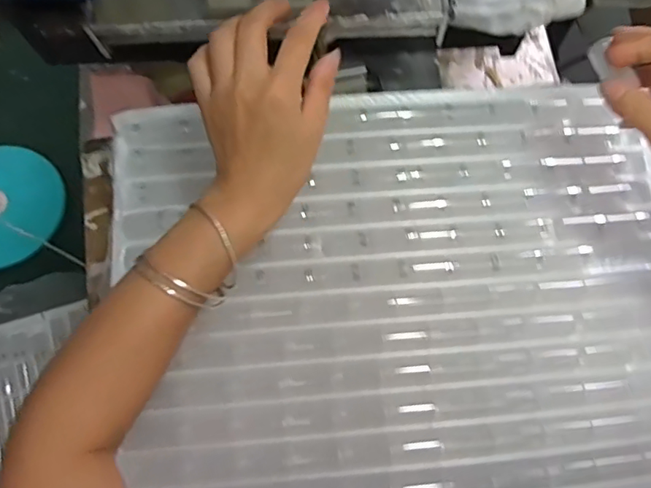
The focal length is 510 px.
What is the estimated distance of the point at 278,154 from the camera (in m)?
0.316

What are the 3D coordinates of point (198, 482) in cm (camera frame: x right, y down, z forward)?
(-8.9, 17.0, 36.9)

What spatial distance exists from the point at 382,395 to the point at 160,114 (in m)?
0.296

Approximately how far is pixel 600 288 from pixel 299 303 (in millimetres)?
242

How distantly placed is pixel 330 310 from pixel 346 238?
59 mm

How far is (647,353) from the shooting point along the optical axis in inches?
15.25

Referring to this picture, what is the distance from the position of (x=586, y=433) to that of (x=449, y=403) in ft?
0.343

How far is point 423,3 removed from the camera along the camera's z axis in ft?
1.221

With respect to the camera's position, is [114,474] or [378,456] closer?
[114,474]

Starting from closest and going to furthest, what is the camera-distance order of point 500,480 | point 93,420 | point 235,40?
1. point 93,420
2. point 235,40
3. point 500,480

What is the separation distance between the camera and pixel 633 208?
41.7 centimetres

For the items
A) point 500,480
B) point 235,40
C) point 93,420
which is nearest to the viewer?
point 93,420

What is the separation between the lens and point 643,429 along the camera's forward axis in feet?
1.219

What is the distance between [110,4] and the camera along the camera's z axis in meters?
0.377

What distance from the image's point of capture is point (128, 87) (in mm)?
566

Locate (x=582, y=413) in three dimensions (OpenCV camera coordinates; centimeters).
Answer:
(19.6, 13.0, 37.3)

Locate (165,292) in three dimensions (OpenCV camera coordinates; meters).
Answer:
(-0.094, 0.029, 0.310)

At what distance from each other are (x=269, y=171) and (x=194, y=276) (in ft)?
0.255

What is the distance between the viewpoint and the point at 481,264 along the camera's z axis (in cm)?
40.7

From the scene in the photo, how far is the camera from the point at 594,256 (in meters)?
0.410

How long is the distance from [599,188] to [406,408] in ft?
0.809

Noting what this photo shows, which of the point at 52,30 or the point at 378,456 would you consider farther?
the point at 52,30
